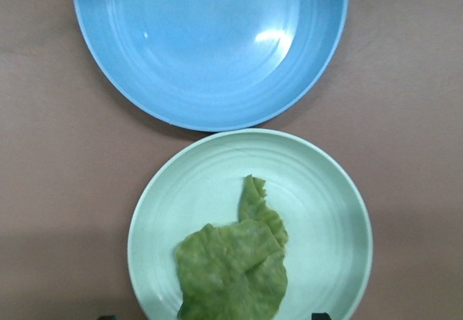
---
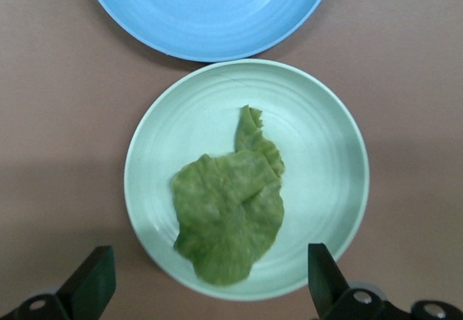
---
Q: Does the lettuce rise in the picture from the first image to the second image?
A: Yes.
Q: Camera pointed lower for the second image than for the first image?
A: Yes.
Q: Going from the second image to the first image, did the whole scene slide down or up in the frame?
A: Down.
